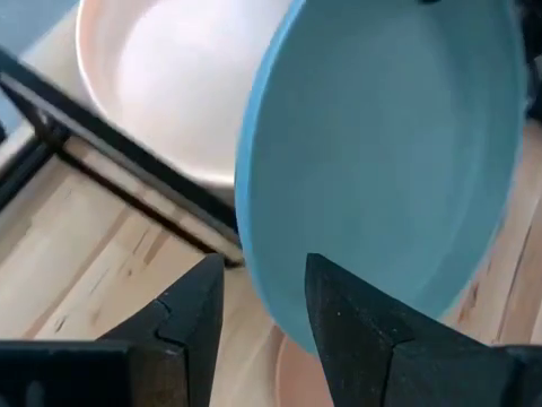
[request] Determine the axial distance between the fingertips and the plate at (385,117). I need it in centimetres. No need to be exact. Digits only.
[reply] 9
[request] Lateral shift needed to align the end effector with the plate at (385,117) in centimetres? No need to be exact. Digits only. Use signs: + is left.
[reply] -6
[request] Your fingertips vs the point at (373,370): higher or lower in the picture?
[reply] higher
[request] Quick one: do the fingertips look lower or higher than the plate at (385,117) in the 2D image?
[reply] lower
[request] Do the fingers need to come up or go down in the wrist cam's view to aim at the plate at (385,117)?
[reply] up
